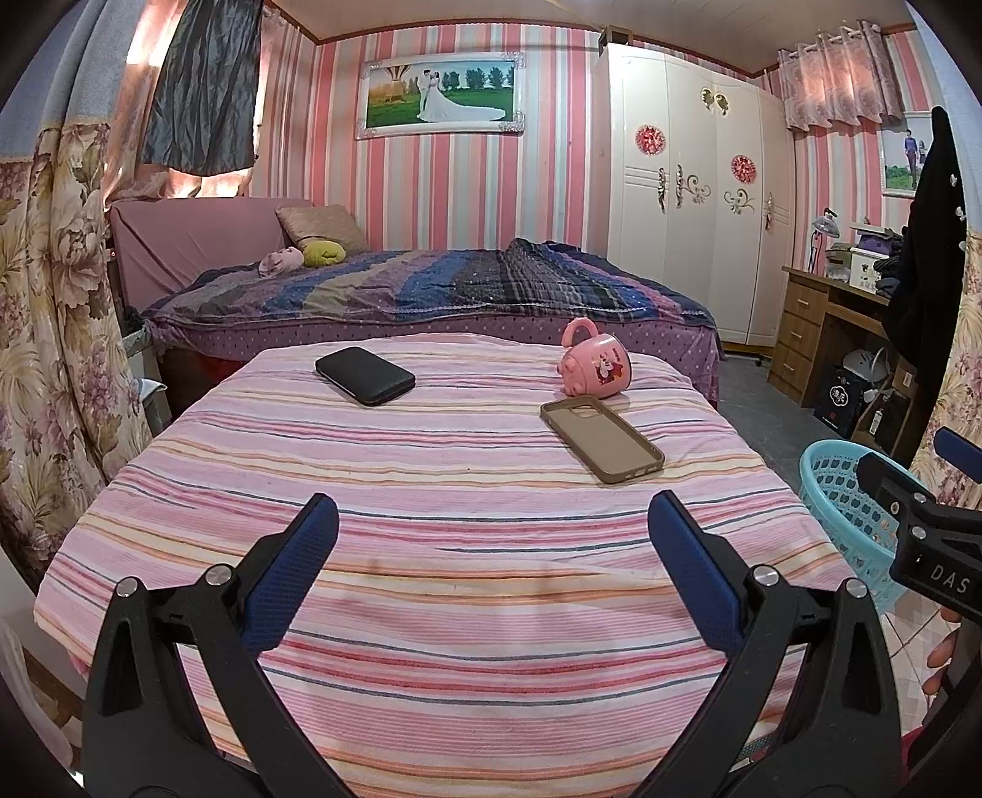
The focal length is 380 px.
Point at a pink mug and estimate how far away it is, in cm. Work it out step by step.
Position in the image: (596, 366)
Opposite edges: (592, 396), (598, 332)
Span in pixels = √((598 − 592)² + (396 − 332)²) = 64 px
Real span ≈ 8.2 cm
Distance = focal length × real span ÷ span in pixels = 380 × 8.2 ÷ 64 = 48.7 cm
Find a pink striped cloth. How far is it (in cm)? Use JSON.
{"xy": [429, 491], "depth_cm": 30.7}
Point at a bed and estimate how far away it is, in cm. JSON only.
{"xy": [429, 288], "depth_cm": 111.8}
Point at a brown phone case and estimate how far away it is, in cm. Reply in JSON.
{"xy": [601, 439], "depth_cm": 38.2}
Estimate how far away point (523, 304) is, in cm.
101.6
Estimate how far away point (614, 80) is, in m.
1.763
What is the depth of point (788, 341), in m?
1.745
